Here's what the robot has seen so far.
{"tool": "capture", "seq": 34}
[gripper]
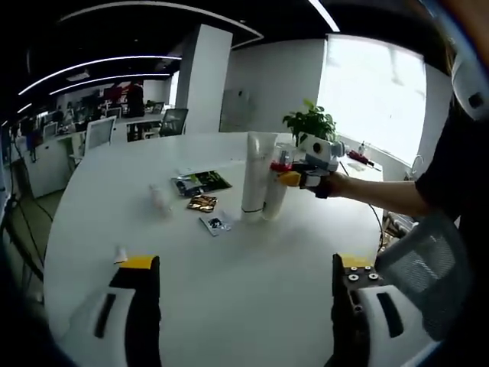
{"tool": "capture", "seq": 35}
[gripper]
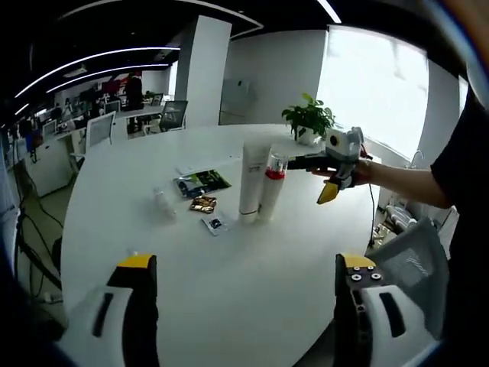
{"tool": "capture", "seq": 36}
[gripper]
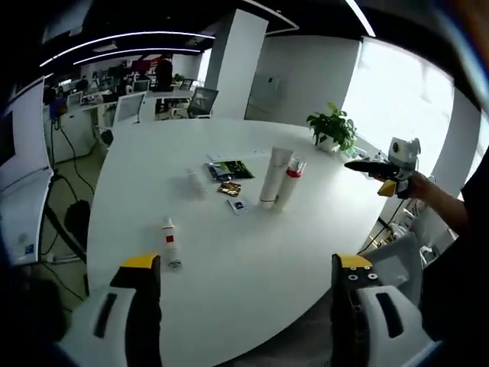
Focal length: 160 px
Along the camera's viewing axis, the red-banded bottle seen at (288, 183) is 41 cm out.
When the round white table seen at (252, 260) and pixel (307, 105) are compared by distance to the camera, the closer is the round white table seen at (252, 260).
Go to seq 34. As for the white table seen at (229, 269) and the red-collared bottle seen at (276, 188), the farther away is the red-collared bottle.
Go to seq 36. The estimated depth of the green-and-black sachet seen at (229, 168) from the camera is 59 cm.
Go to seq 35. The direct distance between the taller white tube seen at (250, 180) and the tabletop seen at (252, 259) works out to 16 cm.
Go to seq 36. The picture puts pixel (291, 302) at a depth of 25 cm.
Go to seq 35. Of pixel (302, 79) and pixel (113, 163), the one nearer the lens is pixel (113, 163).
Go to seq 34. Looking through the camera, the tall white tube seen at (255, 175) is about 28 cm away.
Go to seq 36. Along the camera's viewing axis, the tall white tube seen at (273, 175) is 39 cm out.
